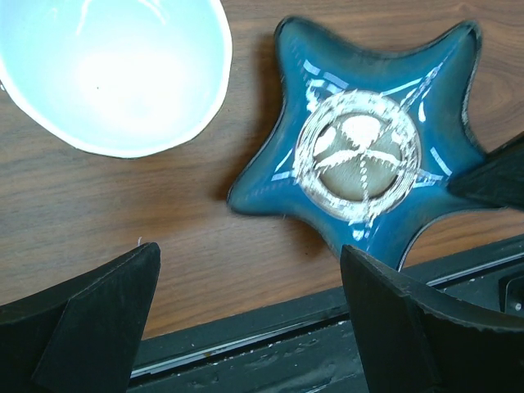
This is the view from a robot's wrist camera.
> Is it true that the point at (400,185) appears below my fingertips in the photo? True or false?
False.
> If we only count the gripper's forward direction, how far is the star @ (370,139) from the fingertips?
About 0.12 metres, forward only.
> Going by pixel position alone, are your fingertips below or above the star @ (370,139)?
In the photo, the fingertips are below the star @ (370,139).
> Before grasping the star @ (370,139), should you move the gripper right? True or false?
true
